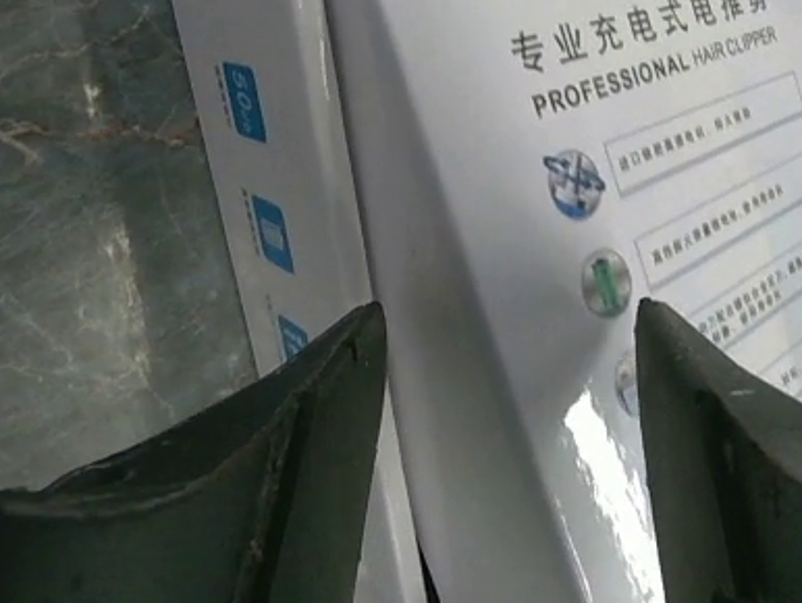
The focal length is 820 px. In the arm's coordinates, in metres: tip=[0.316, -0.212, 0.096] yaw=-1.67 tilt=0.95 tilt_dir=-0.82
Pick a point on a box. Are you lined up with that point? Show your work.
Box: pixel (665, 44)
Going straight down, the gripper lands at: (509, 321)
Gap right in the picture ≈ 0.045 m
Gap up in the picture ≈ 0.049 m
Picture right, in the arm's axes = (cos(yaw), sin(yaw)) = (cos(-1.67), sin(-1.67)) = (-0.099, -0.995)
Picture up, in the arm's axes = (-sin(yaw), cos(yaw)) = (0.995, -0.099)
Move = gap right × picture right + gap up × picture up = 0.045 × (-0.099, -0.995) + 0.049 × (0.995, -0.099) = (0.044, -0.050) m
Target = tip + move = (0.316, -0.212) + (0.044, -0.050) = (0.360, -0.262) m
Length of the move = √(0.044² + (-0.050)²) = 0.067 m
Lined up (within 0.02 m)? 0.067 ≥ 0.02, so no
